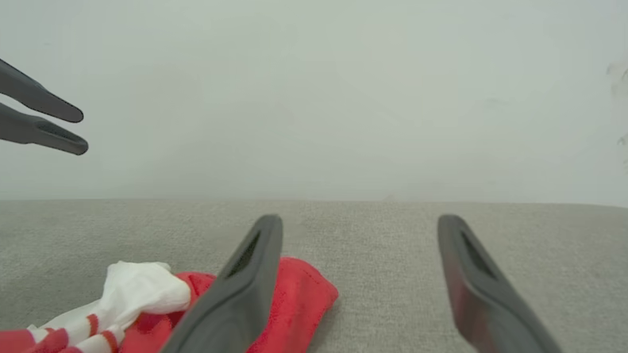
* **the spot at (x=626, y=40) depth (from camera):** 47.4 cm.
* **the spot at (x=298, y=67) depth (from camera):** 56.8 cm.
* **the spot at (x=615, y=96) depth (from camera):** 50.1 cm.
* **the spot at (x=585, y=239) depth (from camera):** 32.8 cm.
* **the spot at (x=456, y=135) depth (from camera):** 56.5 cm.
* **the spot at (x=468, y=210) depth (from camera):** 39.7 cm.
